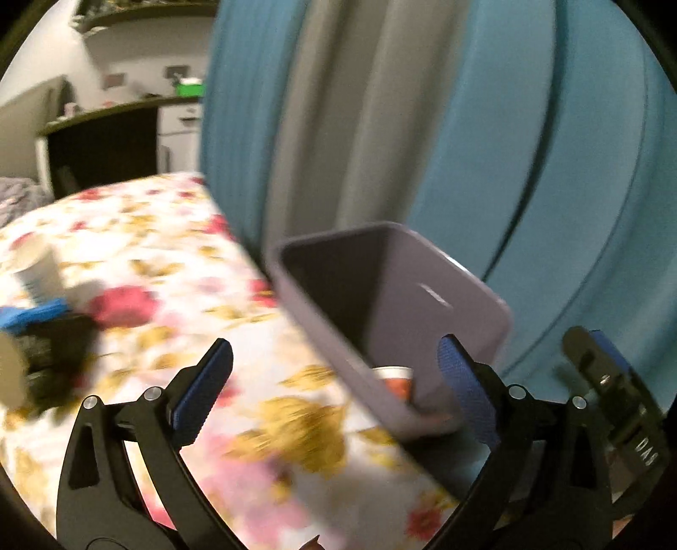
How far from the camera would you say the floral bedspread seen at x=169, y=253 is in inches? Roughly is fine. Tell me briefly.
11 inches, roughly.
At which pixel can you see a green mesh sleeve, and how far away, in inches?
No green mesh sleeve in view, so I can't say.
